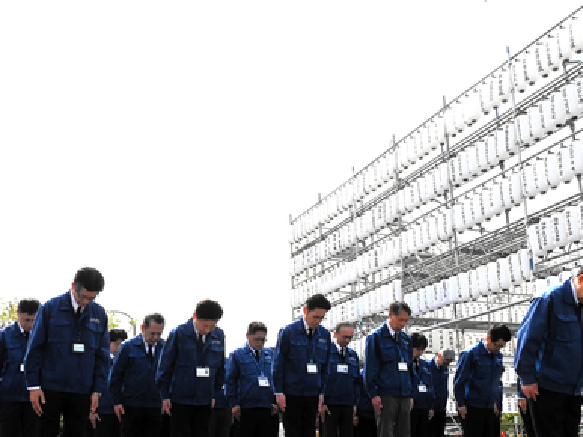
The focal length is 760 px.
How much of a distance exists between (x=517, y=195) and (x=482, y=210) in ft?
4.78

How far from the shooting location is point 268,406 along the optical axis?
315 inches

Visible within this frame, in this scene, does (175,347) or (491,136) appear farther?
(491,136)

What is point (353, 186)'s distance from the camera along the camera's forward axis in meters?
29.8

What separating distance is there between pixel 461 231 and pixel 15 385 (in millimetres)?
16986

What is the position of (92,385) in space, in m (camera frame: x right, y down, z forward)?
(-1.49, 1.25, 5.58)

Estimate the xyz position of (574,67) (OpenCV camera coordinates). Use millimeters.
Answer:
(6513, -3474, 18007)

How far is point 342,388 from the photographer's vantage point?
8279 millimetres

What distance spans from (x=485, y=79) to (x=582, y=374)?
17015mm

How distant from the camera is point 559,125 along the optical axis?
58.2 feet

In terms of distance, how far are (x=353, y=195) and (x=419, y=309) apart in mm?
7551

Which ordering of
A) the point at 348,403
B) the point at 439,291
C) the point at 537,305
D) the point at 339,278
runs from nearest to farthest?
the point at 537,305 < the point at 348,403 < the point at 439,291 < the point at 339,278

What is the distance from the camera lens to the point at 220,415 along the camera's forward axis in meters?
9.25

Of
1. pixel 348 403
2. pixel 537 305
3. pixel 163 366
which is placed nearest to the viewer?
pixel 537 305

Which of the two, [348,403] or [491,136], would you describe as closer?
[348,403]

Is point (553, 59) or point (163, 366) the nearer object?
point (163, 366)

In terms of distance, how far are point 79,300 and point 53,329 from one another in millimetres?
281

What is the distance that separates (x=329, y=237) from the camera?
3185 cm

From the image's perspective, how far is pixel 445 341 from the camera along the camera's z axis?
2480 centimetres

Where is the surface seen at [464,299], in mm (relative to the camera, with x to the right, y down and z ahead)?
(4831, 2262, 21367)

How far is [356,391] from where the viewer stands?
10090 millimetres

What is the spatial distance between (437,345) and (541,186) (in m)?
8.05

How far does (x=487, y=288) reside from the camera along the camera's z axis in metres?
20.4
